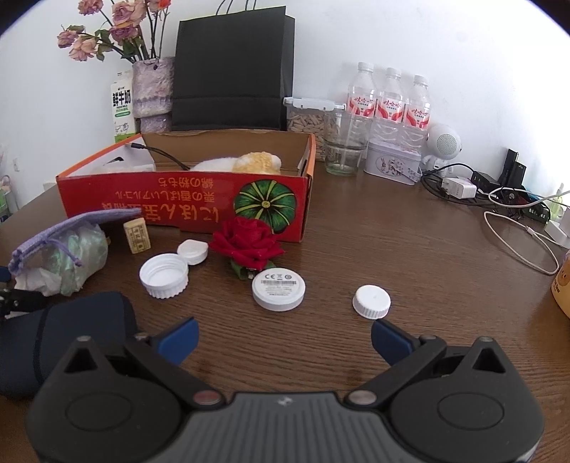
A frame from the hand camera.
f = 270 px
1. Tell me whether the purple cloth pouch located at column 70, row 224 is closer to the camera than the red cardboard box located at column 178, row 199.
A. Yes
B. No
A.
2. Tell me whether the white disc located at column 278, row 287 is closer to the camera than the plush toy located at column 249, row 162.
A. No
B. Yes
B.
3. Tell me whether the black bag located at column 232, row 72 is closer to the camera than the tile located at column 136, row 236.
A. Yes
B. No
B.
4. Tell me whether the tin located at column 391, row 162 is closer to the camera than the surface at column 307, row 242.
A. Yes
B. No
B.
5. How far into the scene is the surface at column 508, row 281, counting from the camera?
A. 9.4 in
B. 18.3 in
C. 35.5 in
A.
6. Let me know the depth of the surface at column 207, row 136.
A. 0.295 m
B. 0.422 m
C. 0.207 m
B.
